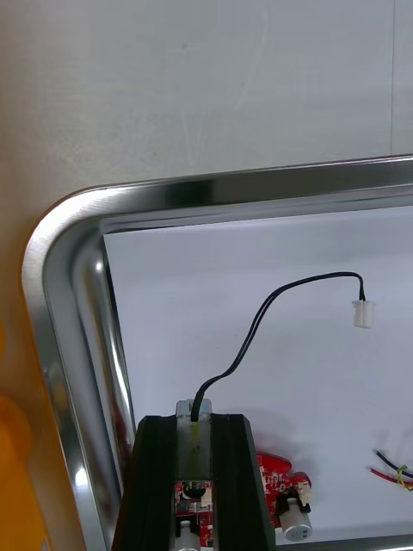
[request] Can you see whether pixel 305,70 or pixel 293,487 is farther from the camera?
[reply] pixel 293,487
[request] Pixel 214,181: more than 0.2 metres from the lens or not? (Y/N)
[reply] N.
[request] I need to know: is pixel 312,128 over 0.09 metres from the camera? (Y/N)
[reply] Y.
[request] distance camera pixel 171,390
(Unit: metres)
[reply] 0.181
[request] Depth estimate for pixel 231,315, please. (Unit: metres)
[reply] 0.171
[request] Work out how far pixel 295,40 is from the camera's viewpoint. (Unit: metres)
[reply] 0.143
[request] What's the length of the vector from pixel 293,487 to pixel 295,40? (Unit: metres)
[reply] 0.225
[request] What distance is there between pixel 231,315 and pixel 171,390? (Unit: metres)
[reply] 0.053
